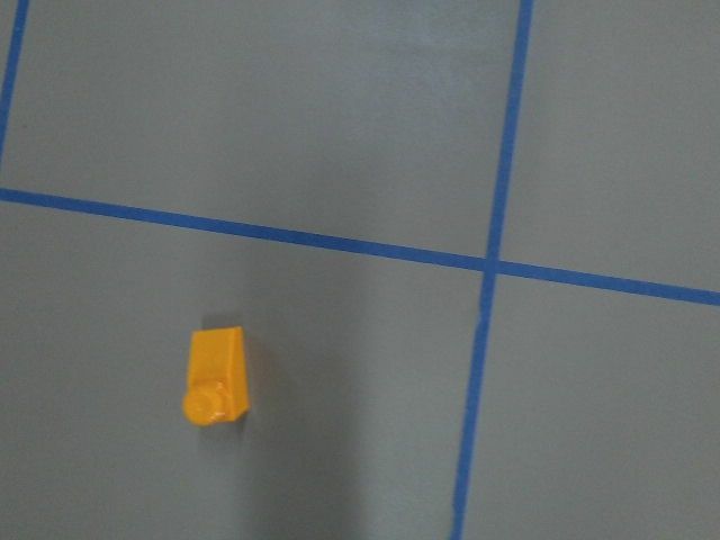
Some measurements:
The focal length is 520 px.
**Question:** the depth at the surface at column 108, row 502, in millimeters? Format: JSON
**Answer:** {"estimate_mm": 402}

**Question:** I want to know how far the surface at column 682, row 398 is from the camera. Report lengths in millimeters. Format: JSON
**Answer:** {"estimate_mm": 377}

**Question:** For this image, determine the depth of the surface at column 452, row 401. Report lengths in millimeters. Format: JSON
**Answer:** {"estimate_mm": 387}

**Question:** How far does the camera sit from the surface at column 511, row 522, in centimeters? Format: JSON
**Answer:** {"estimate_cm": 38.1}

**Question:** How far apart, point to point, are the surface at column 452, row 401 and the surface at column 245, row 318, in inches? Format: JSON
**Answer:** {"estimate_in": 6.6}

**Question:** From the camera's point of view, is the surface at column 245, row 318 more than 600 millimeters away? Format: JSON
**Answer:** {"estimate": false}

